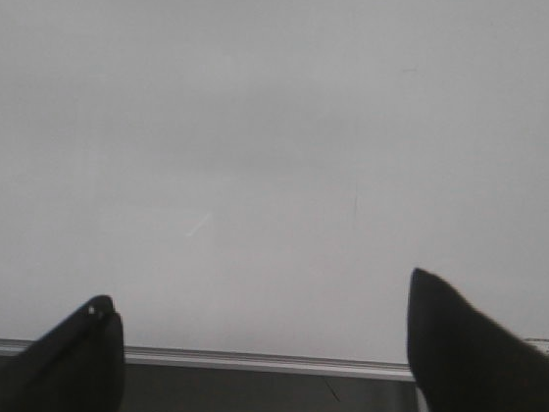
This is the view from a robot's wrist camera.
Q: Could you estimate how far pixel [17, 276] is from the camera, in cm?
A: About 37.7 cm
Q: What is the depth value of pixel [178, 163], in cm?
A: About 32.8 cm
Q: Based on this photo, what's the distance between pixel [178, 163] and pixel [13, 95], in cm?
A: About 11.3 cm
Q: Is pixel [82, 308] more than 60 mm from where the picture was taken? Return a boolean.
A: True
